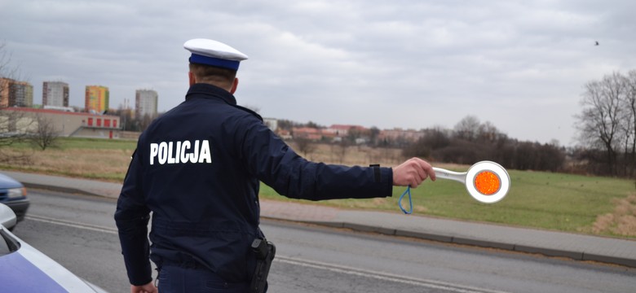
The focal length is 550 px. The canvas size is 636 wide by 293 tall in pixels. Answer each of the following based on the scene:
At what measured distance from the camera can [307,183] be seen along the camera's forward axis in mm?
2049

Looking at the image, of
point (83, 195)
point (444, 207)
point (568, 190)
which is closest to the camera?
point (83, 195)

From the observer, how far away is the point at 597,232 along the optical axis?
46.7 feet

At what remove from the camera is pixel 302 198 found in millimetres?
2068

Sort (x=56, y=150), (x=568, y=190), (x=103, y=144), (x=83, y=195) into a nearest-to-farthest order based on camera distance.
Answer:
(x=83, y=195)
(x=568, y=190)
(x=56, y=150)
(x=103, y=144)

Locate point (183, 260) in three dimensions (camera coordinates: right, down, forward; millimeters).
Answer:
(-551, 467, 2266)

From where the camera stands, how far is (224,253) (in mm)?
2199

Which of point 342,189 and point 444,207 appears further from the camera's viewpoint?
point 444,207

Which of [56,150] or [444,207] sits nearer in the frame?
[444,207]

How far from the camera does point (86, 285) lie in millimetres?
3486

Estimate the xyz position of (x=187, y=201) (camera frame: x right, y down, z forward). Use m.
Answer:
(-0.53, 0.22, 2.24)

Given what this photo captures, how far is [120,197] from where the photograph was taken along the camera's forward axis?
2576 millimetres

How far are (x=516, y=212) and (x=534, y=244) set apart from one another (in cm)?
782

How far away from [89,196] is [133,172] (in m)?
14.1

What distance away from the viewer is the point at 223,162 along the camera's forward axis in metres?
2.21

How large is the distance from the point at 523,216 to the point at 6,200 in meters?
14.6

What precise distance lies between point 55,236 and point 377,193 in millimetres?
8470

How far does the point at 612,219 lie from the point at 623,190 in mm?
24927

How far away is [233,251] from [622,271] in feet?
31.3

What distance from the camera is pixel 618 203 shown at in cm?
2617

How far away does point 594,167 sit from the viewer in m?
76.6

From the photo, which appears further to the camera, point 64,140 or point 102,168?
point 64,140

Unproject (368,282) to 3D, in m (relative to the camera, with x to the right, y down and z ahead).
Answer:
(0.68, 1.82, 7.36)
